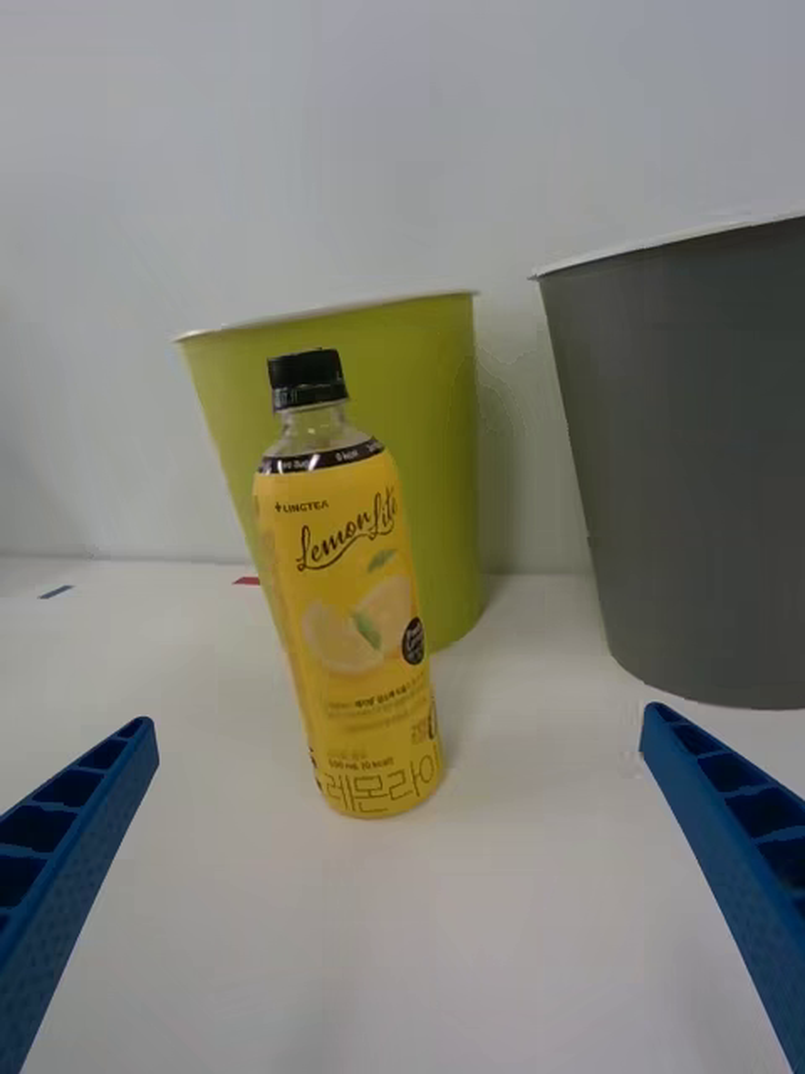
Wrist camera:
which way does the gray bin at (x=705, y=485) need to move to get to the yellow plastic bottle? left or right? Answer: Left.
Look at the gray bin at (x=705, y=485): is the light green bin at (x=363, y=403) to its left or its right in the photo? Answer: Left.
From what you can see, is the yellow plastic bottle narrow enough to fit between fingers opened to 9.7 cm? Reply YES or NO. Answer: YES.
